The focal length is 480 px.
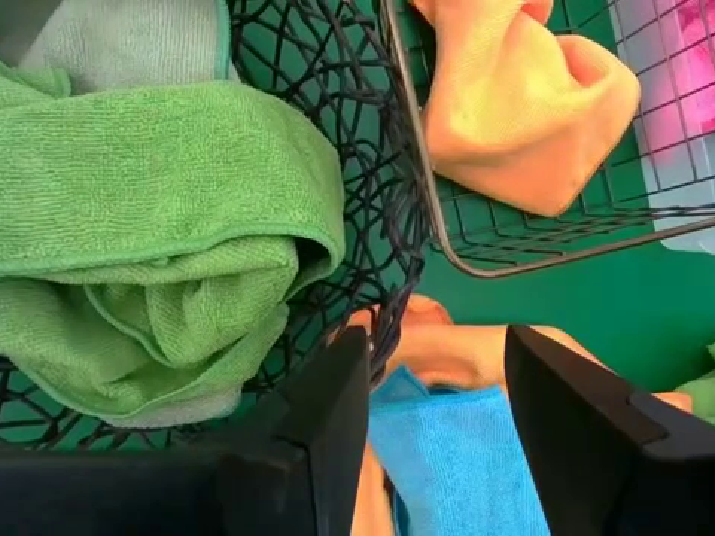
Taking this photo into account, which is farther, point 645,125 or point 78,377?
point 645,125

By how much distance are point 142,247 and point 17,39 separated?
0.140 meters

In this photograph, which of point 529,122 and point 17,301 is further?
point 529,122

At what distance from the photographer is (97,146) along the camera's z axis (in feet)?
0.666

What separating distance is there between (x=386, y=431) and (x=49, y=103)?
0.778 ft

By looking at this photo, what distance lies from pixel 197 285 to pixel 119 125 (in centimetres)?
7.3

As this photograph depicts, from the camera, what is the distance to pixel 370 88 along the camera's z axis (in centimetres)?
25.4

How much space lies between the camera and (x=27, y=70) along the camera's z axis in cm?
24.4

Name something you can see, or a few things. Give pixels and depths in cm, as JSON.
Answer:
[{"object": "blue towel", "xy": [443, 456], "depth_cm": 28.4}]

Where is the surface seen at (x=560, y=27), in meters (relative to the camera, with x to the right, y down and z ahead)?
(0.161, -0.191, 0.367)

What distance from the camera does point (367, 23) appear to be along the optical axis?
0.234m

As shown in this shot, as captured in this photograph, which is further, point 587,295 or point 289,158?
point 587,295

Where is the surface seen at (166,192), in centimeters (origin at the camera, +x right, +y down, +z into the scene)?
(-7.6, -3.0, 20.0)

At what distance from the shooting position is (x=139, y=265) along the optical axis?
20.9 cm

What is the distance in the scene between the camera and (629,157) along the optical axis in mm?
371

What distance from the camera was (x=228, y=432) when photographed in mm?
63

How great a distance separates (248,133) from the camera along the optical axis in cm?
21.2

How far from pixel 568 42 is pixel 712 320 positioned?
0.832 feet
